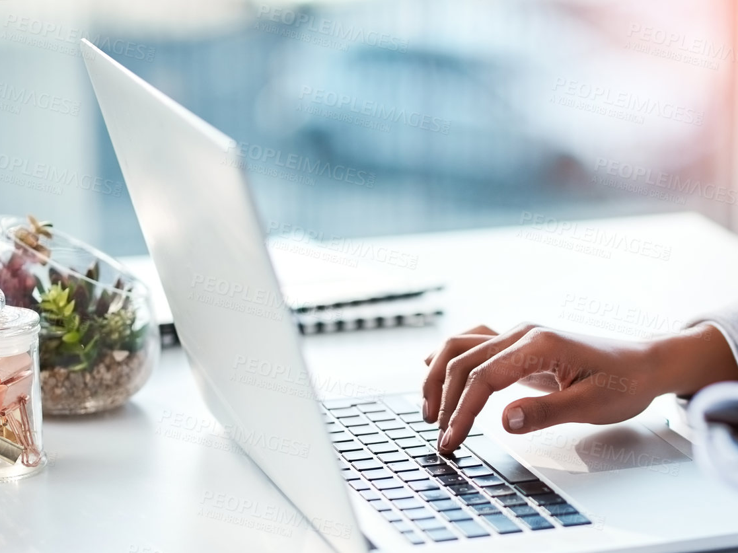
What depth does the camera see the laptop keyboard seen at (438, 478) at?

It's 40.6 inches away.

